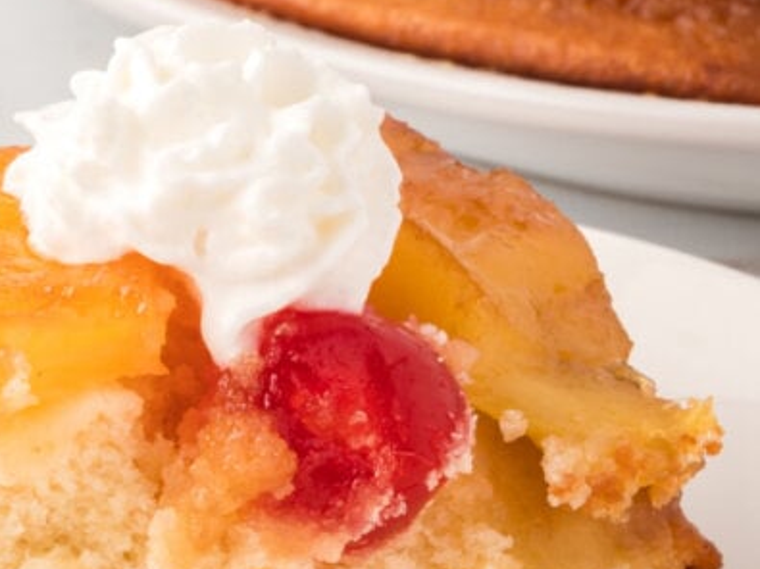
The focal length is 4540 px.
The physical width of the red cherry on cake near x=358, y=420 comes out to 2 centimetres.
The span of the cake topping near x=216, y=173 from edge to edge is 4 centimetres.
